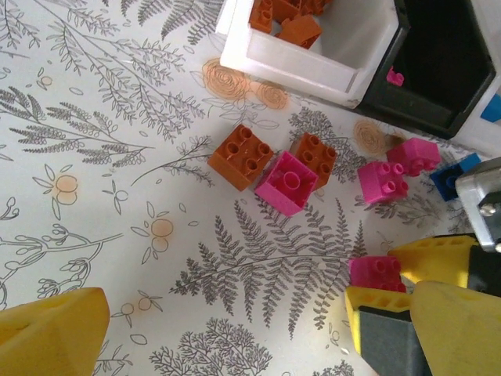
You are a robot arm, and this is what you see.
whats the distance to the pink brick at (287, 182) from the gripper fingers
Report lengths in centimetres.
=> approx 13 cm
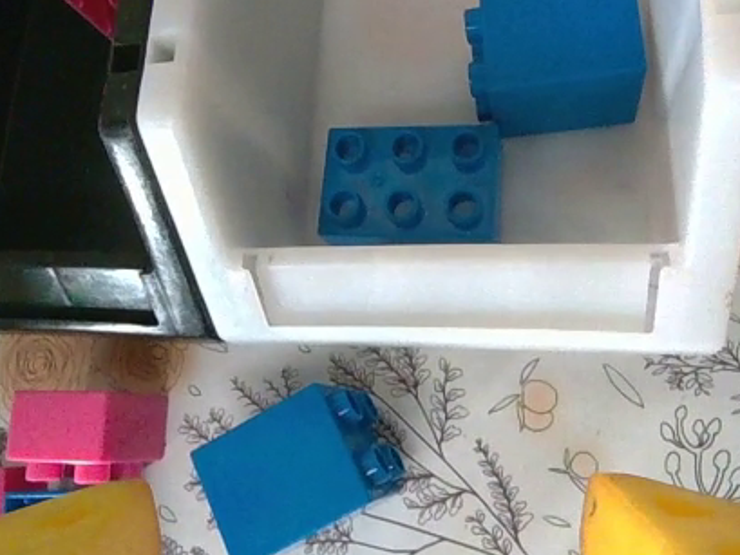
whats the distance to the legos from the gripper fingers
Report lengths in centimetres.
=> approx 11 cm
